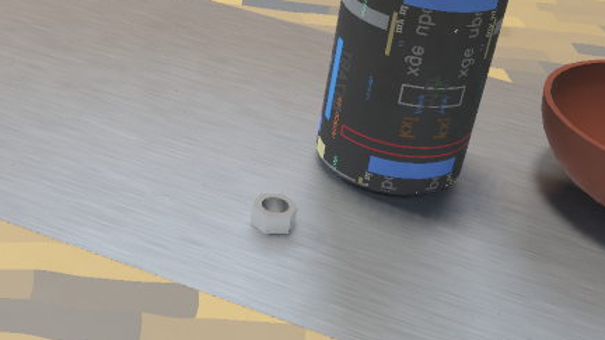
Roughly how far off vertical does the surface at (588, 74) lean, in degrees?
10 degrees

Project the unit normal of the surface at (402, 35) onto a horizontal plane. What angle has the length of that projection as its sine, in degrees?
90 degrees

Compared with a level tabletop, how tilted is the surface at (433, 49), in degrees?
90 degrees

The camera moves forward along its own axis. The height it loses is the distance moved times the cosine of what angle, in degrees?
59 degrees

